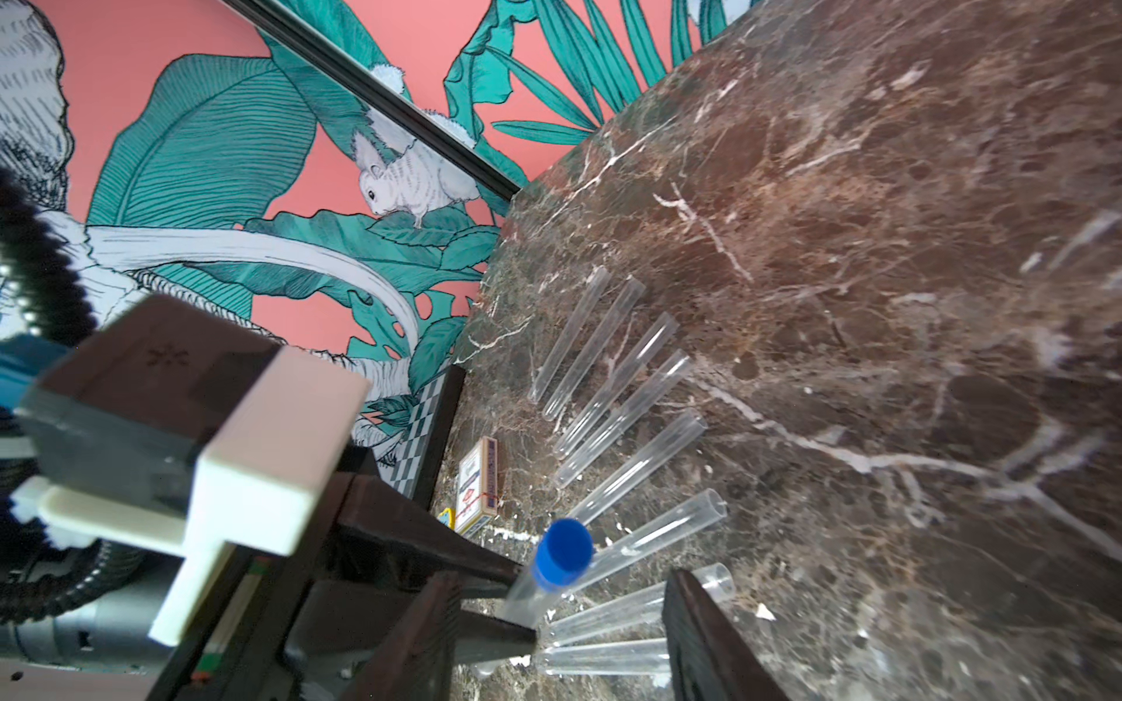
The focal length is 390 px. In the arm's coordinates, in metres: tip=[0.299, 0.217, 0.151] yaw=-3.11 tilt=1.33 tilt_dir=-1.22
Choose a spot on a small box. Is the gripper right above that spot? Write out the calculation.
Small box: at (477, 502)
Going straight down, the gripper lands at: (557, 584)
Offset right in the picture ≈ -0.278 m
Offset up in the picture ≈ 0.135 m
Picture right, in the arm's axes = (cos(yaw), sin(yaw)) = (cos(-3.11), sin(-3.11)) = (-1.000, -0.032)
Picture up, in the arm's axes = (-sin(yaw), cos(yaw)) = (0.032, -1.000)
Move = offset right · picture right + offset up · picture up = -0.278 · (-1.000, -0.032) + 0.135 · (0.032, -1.000) = (0.282, -0.126) m
Target = tip + move = (0.299, 0.217) + (0.282, -0.126) = (0.581, 0.091) m
Length of the move = √(0.282² + (-0.126)²) = 0.309 m
Lined up (within 0.02 m)? 0.309 ≥ 0.02, so no
